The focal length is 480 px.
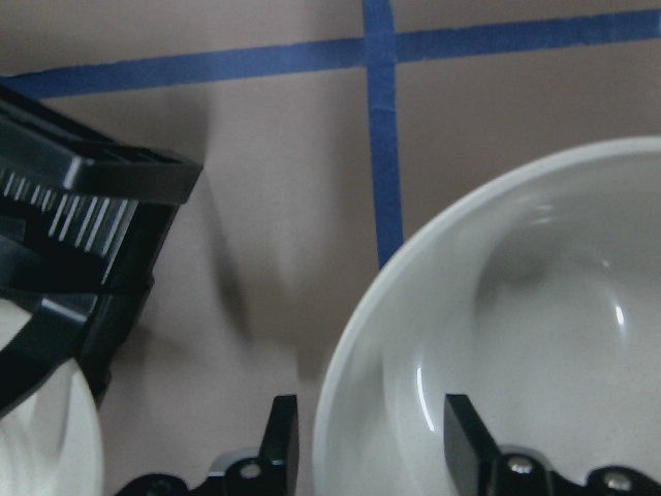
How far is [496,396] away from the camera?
18.5cm

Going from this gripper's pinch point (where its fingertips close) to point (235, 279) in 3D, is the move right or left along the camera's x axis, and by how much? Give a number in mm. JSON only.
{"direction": "left", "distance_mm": 49}

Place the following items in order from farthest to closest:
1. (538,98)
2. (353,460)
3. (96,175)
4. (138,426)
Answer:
(138,426), (538,98), (353,460), (96,175)

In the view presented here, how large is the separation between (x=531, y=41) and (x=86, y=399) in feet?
0.618

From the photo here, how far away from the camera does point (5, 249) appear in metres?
0.148

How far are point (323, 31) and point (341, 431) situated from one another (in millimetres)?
132

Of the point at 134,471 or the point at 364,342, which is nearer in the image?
the point at 364,342

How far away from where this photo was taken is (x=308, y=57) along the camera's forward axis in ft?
0.549

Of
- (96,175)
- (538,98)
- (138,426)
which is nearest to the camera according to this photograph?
(96,175)

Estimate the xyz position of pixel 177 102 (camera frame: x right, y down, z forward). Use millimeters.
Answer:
(-55, -52, 170)

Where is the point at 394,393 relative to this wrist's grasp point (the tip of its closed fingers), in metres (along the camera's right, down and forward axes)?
(0.010, -0.004, 0.018)

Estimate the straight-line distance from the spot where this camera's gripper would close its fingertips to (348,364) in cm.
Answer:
2.0

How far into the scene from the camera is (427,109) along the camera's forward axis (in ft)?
0.559

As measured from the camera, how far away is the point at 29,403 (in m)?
0.149

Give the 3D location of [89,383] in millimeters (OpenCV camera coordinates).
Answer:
(-83, 45, 162)

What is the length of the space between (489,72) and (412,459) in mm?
143

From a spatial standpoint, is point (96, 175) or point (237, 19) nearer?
point (96, 175)

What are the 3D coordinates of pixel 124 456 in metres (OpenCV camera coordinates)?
(-0.084, 0.083, 0.193)

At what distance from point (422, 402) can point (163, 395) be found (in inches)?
3.98

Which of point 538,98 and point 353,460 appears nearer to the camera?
point 353,460

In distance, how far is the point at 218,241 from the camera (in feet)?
0.587

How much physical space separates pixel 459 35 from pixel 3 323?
0.179 meters

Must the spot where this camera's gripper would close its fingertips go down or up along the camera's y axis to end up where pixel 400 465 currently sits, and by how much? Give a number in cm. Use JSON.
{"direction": "down", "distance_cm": 2.2}

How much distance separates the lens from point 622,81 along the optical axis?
0.556 feet

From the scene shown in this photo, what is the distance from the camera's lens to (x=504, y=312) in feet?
0.594

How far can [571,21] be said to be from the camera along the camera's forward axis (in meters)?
0.165
